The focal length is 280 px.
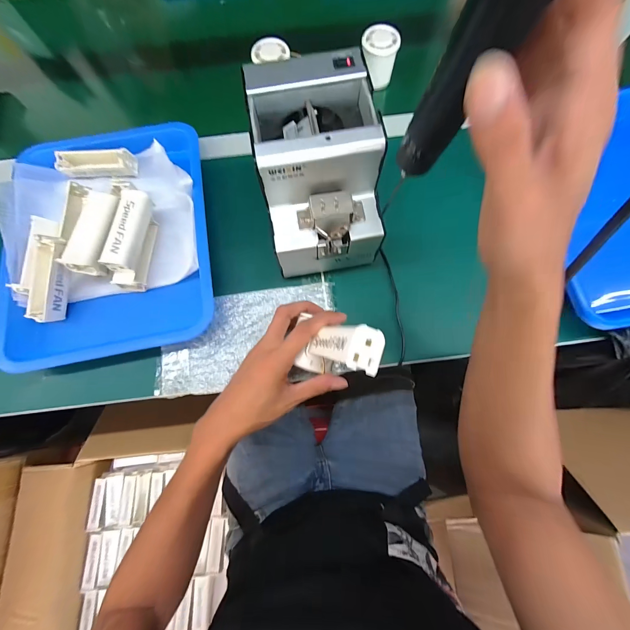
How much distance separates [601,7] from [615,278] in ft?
1.745

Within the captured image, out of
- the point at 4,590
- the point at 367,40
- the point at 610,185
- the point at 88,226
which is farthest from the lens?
the point at 4,590

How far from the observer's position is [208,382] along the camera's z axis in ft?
1.123

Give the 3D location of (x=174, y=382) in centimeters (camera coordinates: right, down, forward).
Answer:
(-17.2, 8.2, 34.3)

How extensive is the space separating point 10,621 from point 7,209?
0.849 metres

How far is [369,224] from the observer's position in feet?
1.019

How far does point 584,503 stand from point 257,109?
2.026 feet

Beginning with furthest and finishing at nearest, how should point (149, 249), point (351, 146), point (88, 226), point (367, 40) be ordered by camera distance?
point (367, 40) → point (149, 249) → point (88, 226) → point (351, 146)

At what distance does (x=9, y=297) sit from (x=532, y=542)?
602mm

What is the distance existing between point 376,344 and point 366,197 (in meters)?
0.189

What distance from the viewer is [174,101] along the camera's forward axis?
131.3 centimetres

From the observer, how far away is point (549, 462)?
0.823ft

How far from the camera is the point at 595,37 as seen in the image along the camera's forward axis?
12.9 cm

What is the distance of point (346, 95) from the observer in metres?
0.295

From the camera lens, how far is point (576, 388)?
46.1cm

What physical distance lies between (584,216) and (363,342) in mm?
606

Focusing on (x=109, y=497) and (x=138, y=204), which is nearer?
(x=138, y=204)

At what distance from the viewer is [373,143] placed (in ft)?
0.843

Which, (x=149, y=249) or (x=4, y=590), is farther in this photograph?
(x=4, y=590)

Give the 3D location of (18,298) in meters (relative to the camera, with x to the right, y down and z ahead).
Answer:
(-0.367, -0.020, 0.348)

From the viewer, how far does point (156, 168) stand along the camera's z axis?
410mm

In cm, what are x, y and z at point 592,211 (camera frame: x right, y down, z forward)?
(50.7, -18.9, 51.3)
